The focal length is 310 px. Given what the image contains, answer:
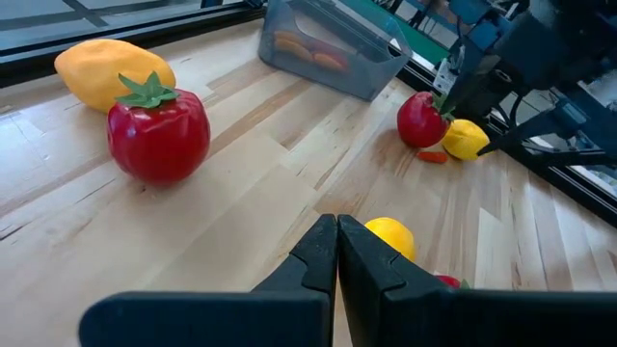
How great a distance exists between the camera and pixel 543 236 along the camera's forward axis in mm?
408

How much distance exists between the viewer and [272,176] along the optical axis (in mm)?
282

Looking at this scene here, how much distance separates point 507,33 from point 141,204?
1.020ft

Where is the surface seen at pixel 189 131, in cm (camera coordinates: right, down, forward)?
(-7.8, -2.9, 20.1)

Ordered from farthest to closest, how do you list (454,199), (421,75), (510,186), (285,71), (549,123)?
1. (421,75)
2. (510,186)
3. (285,71)
4. (454,199)
5. (549,123)

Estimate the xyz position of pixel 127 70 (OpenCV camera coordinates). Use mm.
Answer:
(-130, -75, 221)

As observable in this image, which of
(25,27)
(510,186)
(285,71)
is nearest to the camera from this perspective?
(285,71)

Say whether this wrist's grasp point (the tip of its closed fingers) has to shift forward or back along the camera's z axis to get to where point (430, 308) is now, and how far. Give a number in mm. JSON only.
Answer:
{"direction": "back", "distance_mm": 68}

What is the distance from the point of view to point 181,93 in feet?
0.70

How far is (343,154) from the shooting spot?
0.35m

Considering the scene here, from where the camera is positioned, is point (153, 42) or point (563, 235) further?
point (563, 235)

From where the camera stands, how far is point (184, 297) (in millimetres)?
35

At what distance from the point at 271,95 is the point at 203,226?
190 mm

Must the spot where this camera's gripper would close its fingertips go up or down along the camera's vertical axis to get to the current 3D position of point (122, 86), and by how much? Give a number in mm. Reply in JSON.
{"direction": "up", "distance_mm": 83}

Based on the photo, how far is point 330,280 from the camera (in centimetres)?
6.2

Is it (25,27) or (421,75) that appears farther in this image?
(25,27)

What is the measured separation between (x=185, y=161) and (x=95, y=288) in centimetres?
8.9

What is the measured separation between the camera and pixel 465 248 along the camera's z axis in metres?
0.33

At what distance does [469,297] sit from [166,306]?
3.4 cm

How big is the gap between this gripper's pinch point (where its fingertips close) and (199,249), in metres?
0.14

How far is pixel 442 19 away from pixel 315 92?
122.9 centimetres

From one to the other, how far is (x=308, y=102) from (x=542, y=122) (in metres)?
0.24

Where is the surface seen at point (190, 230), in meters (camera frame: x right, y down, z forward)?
(-0.084, 0.038, 0.218)

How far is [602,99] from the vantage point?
0.23m

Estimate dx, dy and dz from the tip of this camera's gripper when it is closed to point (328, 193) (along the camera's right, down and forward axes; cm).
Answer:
(0.7, -0.3, 18.7)

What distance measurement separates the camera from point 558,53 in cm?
22.5
